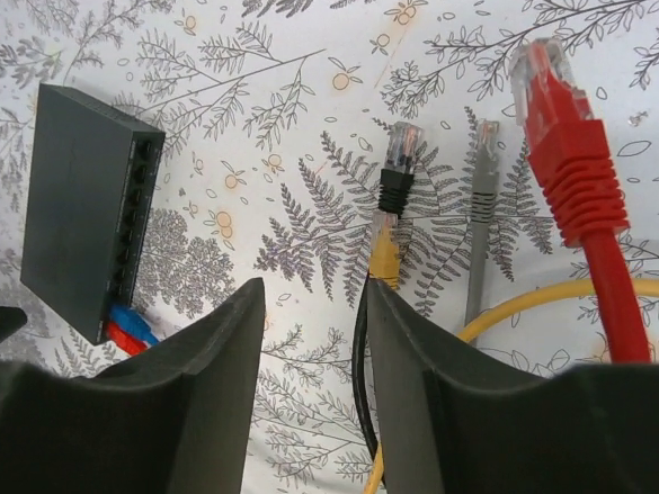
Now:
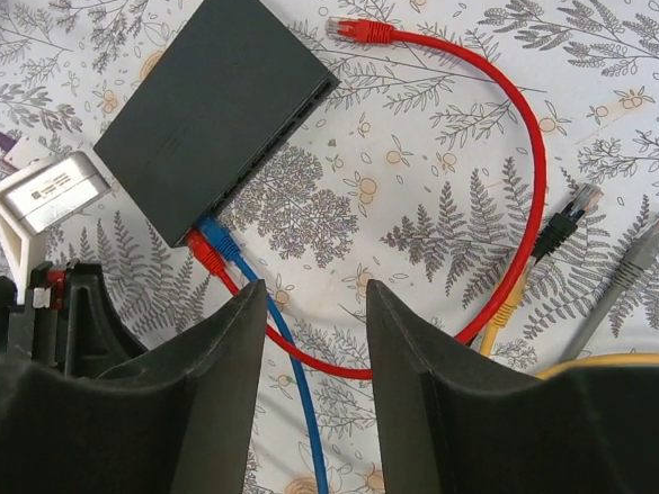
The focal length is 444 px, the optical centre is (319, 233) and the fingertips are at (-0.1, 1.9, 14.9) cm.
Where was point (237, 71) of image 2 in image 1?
[76, 166]
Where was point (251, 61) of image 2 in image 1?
[82, 152]
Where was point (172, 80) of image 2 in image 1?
[42, 196]
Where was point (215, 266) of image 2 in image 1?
[135, 349]
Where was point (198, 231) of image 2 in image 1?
[112, 321]
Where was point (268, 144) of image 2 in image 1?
[123, 219]
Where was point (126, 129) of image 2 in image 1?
[32, 254]
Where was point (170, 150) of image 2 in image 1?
[63, 258]
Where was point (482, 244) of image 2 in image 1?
[338, 233]
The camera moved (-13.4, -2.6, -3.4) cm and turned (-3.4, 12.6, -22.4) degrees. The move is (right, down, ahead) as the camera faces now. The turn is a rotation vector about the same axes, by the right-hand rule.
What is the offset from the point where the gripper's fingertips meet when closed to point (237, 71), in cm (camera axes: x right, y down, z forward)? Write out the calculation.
In image 1: (76, 166)
Lens distortion: small
Corrected for the turn = (76, 166) rotated by (3.4, -12.6, 22.4) degrees = (-13, 2)
Parallax in x = -13 - 237 = -250 px
Pixels from centre = -13 - 319 = -332 px
Depth = (focal length · move right - pixels from centre · move ahead) / parallax = (444 · (-13.4) - (-332) · (-3.4)) / (-250) = (-5949.6 - 1128.8) / (-250) = -7078.4 / (-250) = 28.3 cm
Right of the camera = (x - centre x) · depth / focal length = (237 - 319) · 28.3 / 444 = -5.2 cm
Down from the camera = (y - centre y) · depth / focal length = (71 - 233) · 28.3 / 444 = -10.3 cm
Offset = (right, down, depth) - fingertips = (-5.2, -10.3, 28.3) - (-0.1, 1.9, 14.9) = (-5.1, -12.2, 13.4) cm
Is that point where the fingertips would close? no
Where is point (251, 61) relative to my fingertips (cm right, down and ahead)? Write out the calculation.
In image 1: (82, 152)
Lens distortion: small
Corrected for the turn = (82, 152) rotated by (3.4, -12.6, 22.4) degrees = (0, -10)
Parallax in x = 0 - 251 = -251 px
Pixels from centre = 0 - 319 = -319 px
Depth = (focal length · move right - pixels from centre · move ahead) / parallax = (444 · (-13.4) - (-319) · (-3.4)) / (-251) = (-5949.6 - 1084.6) / (-251) = -7034.2 / (-251) = 28.0 cm
Right of the camera = (x - centre x) · depth / focal length = (251 - 319) · 28.0 / 444 = -4.3 cm
Down from the camera = (y - centre y) · depth / focal length = (61 - 233) · 28.0 / 444 = -10.8 cm
Offset = (right, down, depth) - fingertips = (-4.3, -10.8, 28.0) - (-0.1, 1.9, 14.9) = (-4.2, -12.7, 13.1) cm
Is that point where the fingertips would close? no
